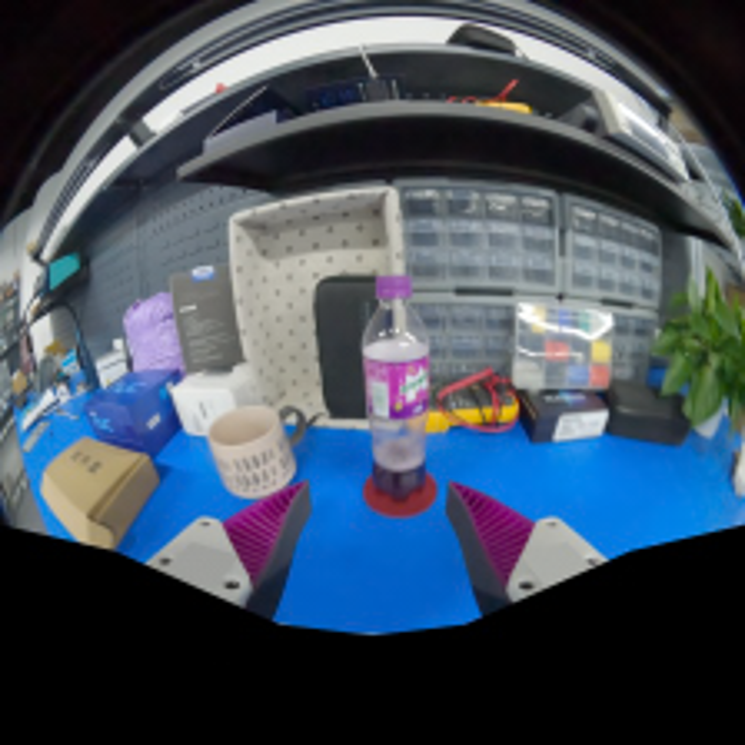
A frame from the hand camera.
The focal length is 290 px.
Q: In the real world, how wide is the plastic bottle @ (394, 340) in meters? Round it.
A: around 0.05 m
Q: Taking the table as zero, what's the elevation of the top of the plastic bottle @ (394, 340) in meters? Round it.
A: around 0.23 m
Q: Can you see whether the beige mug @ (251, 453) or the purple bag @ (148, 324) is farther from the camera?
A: the purple bag
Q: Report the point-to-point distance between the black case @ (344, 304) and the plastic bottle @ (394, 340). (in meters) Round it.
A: around 0.17 m
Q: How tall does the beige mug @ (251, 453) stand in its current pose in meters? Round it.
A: around 0.09 m
